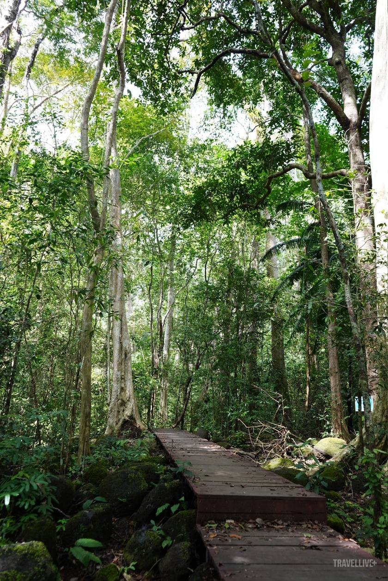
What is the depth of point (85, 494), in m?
4.805
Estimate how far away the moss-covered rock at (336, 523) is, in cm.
418.4
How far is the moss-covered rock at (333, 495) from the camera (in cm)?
555.1
